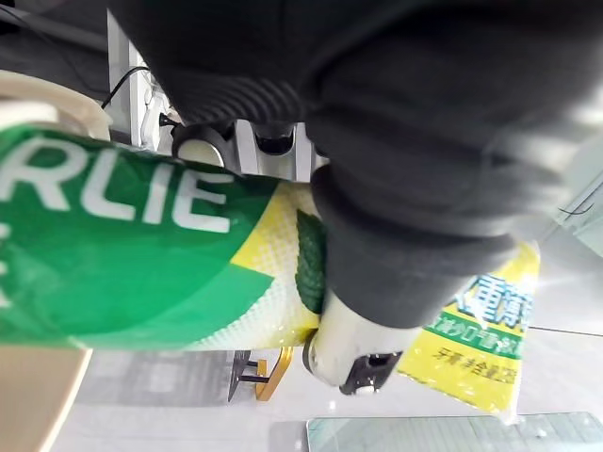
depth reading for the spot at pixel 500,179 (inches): 2.1
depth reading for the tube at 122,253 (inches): 2.6
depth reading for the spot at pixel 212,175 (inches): 3.0
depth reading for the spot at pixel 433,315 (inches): 2.8
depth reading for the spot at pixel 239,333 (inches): 3.1
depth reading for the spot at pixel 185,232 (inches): 2.7
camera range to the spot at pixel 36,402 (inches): 4.6
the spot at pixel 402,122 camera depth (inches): 2.1
